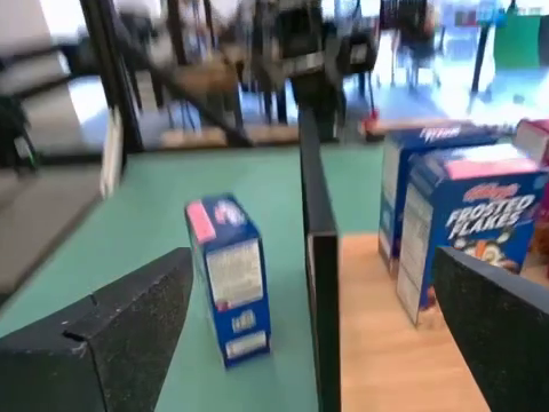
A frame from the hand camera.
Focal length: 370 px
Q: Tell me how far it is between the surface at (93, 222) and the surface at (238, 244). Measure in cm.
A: Approx. 35.9 cm.
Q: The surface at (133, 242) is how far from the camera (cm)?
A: Approx. 47.5 cm.
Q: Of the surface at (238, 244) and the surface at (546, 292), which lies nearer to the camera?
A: The surface at (546, 292).
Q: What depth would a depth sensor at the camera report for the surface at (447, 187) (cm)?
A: Approx. 21.1 cm.
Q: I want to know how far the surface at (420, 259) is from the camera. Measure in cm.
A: Approx. 24.3 cm.
